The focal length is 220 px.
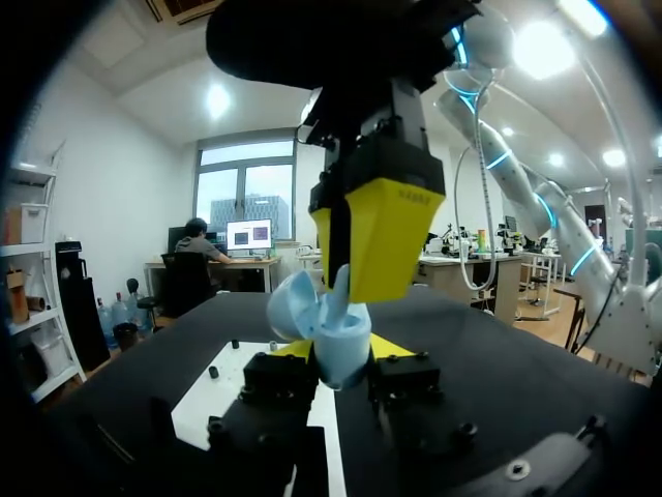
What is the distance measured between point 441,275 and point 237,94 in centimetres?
258.4

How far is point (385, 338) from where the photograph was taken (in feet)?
1.069

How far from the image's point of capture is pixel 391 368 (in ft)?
0.246

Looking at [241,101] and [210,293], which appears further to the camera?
[241,101]

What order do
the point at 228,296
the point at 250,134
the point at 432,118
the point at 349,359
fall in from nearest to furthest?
the point at 349,359
the point at 228,296
the point at 432,118
the point at 250,134

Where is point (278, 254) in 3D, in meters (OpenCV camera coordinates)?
(-0.792, 0.015, 2.718)

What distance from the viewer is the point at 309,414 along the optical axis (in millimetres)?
153

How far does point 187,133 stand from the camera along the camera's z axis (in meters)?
2.128

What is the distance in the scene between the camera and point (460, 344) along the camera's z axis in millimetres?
273

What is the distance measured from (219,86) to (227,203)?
1698 mm

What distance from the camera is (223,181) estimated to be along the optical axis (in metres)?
2.769

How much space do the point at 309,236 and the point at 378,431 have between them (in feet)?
8.971

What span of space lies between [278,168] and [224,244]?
50.65 inches

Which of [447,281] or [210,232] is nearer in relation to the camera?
[447,281]

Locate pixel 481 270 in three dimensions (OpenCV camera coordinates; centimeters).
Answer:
(119.9, 15.1, 157.1)

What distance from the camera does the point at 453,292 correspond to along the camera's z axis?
4.466 feet

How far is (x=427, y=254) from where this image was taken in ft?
6.166
